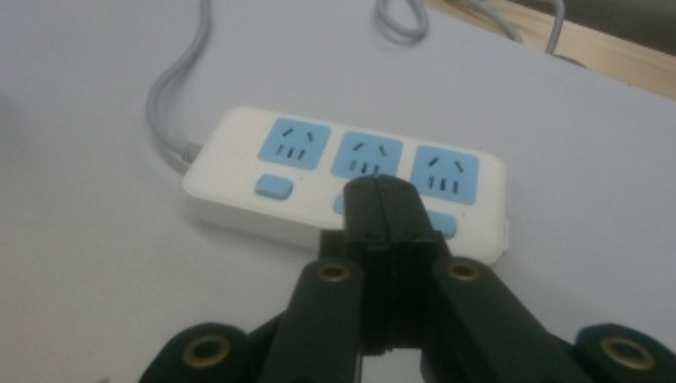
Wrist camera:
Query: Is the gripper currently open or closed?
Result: The gripper is closed.
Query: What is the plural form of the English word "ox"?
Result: Oxen
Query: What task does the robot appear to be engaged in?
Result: Possibly pressing a switch
Query: How much farther from the camera is pixel (322, 37) than the strip at (231, 157)?
Result: 4.6 inches.
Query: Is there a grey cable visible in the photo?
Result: Yes, there is.
